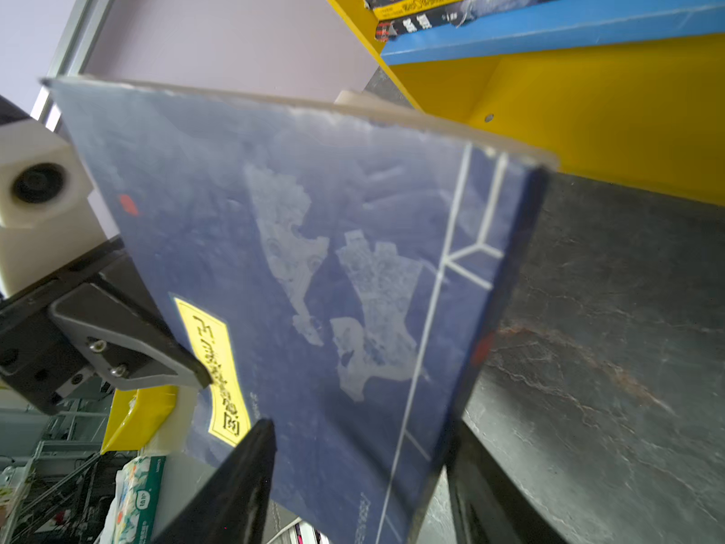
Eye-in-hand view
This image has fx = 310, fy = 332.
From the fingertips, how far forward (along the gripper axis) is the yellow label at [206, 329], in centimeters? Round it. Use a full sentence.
In the pointing direction, the distance still to close between the jaws and the yellow label at [206, 329] is 4 cm.

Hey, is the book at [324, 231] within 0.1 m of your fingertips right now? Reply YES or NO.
YES.

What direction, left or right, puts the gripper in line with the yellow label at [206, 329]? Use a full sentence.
Aligning the TCP with the yellow label at [206, 329] requires a shift to the left.

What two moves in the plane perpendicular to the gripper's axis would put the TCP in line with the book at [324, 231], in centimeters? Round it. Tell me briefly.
Shift 1 cm left and 6 cm up.

